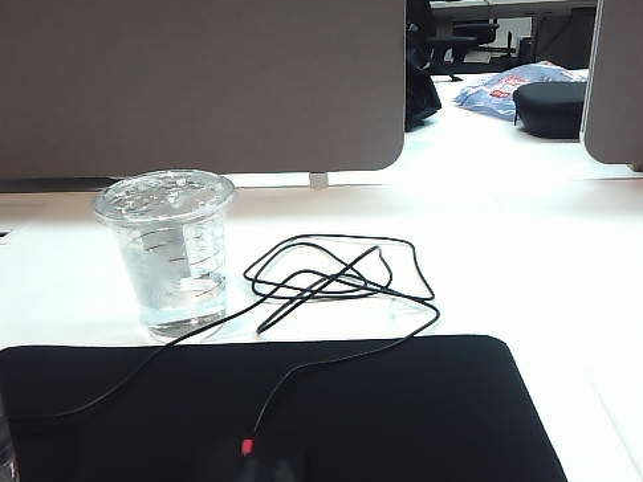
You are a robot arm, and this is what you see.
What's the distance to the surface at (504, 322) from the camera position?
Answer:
About 43.5cm
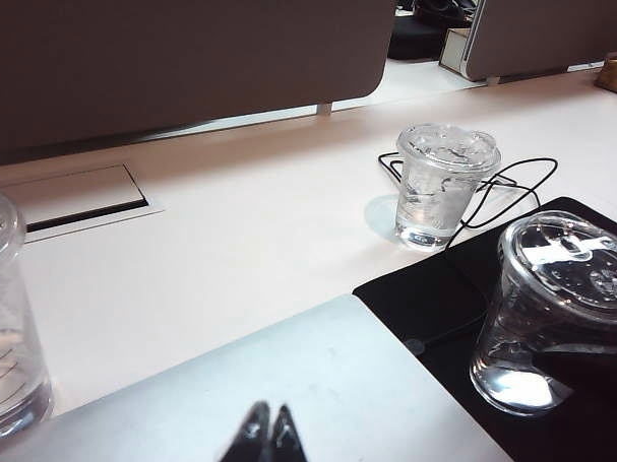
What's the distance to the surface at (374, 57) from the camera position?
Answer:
About 70.0cm
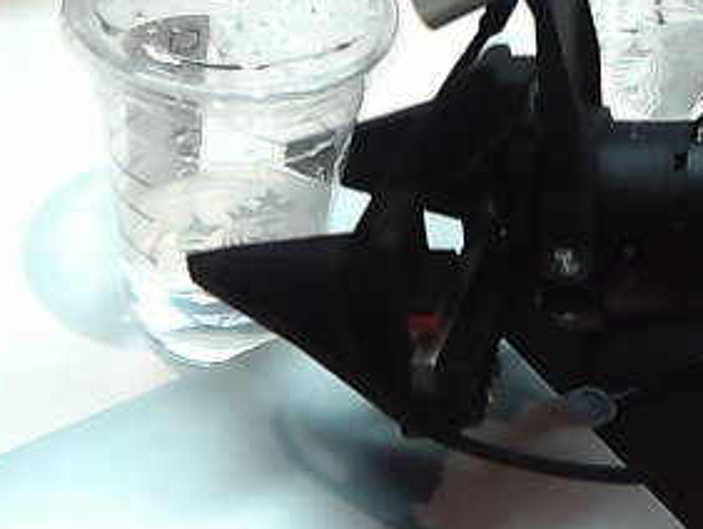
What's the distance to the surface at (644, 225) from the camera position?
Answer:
About 30.2cm
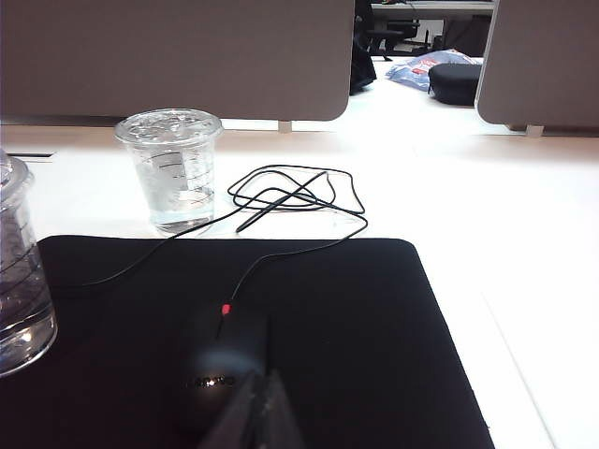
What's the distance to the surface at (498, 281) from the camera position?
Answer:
About 36.2cm
